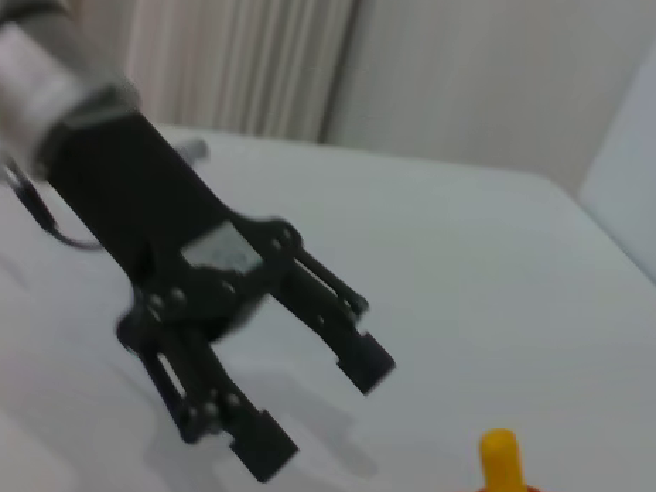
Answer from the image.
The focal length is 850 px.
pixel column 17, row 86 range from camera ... 31.6 cm
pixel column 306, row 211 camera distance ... 60.6 cm
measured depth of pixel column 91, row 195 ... 32.1 cm
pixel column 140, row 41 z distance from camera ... 161.4 cm
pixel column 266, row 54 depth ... 169.0 cm
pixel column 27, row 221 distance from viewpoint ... 50.6 cm
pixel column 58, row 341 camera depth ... 42.6 cm
